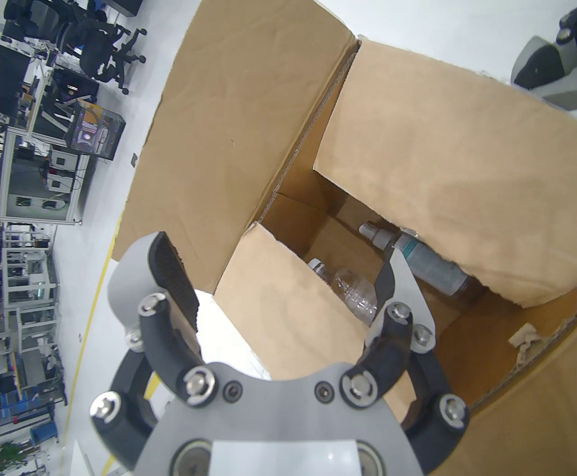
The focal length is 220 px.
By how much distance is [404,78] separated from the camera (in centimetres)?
16.4

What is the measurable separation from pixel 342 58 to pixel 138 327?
9.85 inches

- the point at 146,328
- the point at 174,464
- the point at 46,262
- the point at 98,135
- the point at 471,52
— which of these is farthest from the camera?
the point at 46,262

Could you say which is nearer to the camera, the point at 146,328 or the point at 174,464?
the point at 174,464

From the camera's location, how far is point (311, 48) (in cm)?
18.5

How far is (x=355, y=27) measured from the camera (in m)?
0.332

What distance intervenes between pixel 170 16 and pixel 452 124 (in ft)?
9.346

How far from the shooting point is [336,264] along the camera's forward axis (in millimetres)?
342

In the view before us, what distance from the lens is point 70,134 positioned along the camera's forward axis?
1.945 meters

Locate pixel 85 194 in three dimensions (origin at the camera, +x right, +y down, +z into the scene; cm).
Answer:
(-251.2, -59.3, 265.2)

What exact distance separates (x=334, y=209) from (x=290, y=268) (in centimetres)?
17.5

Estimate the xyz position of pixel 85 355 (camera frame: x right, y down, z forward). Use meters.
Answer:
(-2.505, 1.496, 2.590)

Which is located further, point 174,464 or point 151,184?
point 151,184

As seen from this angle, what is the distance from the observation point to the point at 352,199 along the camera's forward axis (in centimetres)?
33.0

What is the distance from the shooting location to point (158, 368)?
0.217 feet

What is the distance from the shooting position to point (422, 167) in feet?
0.558

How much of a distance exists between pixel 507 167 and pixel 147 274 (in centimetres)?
22.1

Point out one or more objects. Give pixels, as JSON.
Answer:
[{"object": "clear plastic bottle", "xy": [349, 293]}, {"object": "spray bottle", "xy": [428, 266]}]
